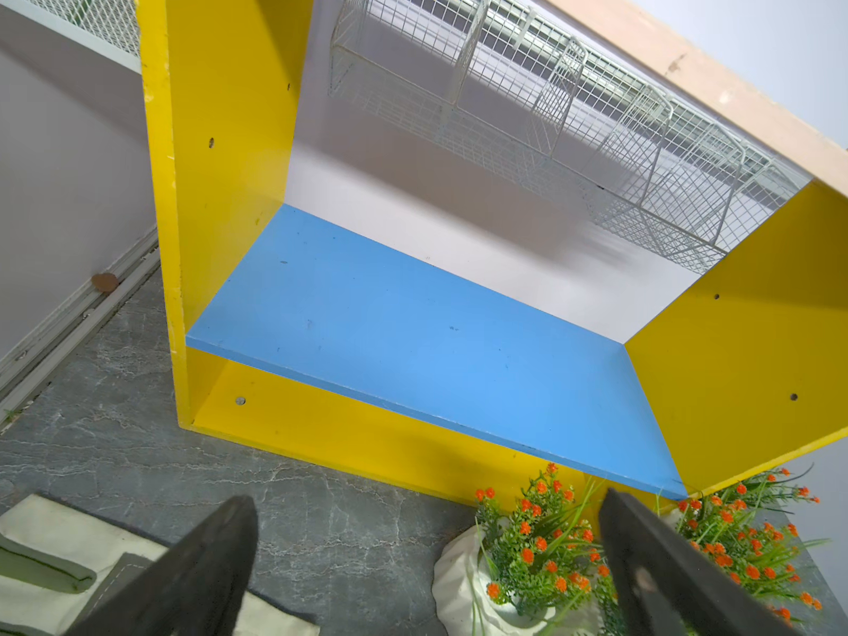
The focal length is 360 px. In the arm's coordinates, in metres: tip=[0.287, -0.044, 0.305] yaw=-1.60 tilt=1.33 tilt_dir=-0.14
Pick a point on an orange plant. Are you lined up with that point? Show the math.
Orange plant: pixel (536, 545)
Spot straight below the gripper: (302, 623)
Offset right in the image ~ 0.157 m
Offset up in the image ~ 0.052 m
Image right, in the arm's axes = (cos(yaw), sin(yaw)) = (cos(-1.60), sin(-1.60)) = (-0.029, -1.000)
Image up, in the arm's axes = (-sin(yaw), cos(yaw)) = (1.000, -0.029)
Move = offset right * image right + offset up * image up = 0.157 * (-0.029, -1.000) + 0.052 * (1.000, -0.029) = (0.047, -0.159) m
Target = tip + move = (0.287, -0.044) + (0.047, -0.159) = (0.334, -0.203) m
Distance to move = sqrt(0.047**2 + (-0.159)**2) = 0.166 m
Lined up (within 0.02 m)? 0.166 >= 0.02, so no
